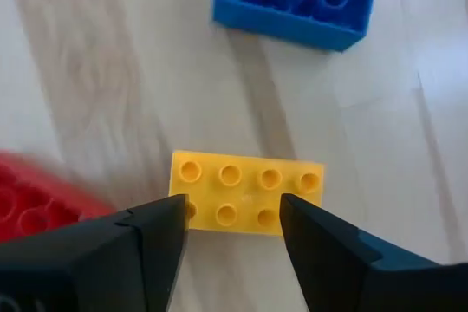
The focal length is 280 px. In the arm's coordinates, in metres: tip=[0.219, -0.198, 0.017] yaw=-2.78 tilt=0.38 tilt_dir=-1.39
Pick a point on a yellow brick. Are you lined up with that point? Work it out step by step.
Yellow brick: pixel (245, 192)
Going straight down, the gripper lands at: (230, 206)
Error right in the picture ≈ 0.006 m
Error up in the picture ≈ 0.005 m
Picture right, in the arm's axes = (cos(yaw), sin(yaw)) = (cos(-2.78), sin(-2.78)) = (-0.935, -0.354)
Picture up, in the arm's axes = (-sin(yaw), cos(yaw)) = (0.354, -0.935)
Move = error right × picture right + error up × picture up = 0.006 × (-0.935, -0.354) + 0.005 × (0.354, -0.935) = (-0.004, -0.007) m
Target = tip + move = (0.219, -0.198) + (-0.004, -0.007) = (0.215, -0.205) m
Length of the move = √((-0.004)² + (-0.007)²) = 0.008 m
Lined up (within 0.02 m)? 0.008 < 0.02, so yes
